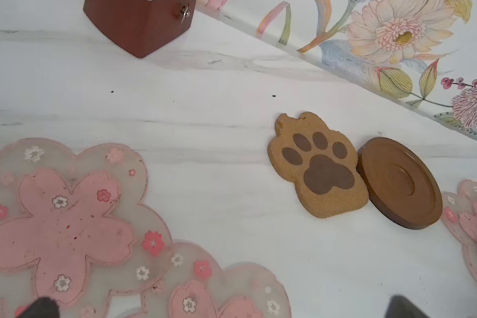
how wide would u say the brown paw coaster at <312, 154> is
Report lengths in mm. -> roughly 124 millimetres
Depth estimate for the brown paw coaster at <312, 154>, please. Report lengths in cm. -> Approximately 37.5 centimetres.
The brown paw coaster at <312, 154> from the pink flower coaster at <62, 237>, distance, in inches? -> roughly 10.1 inches
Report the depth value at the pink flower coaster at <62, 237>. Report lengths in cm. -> The camera is 24.7 centimetres from the pink flower coaster at <62, 237>.
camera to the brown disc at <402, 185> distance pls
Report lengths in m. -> Its depth is about 0.396 metres.
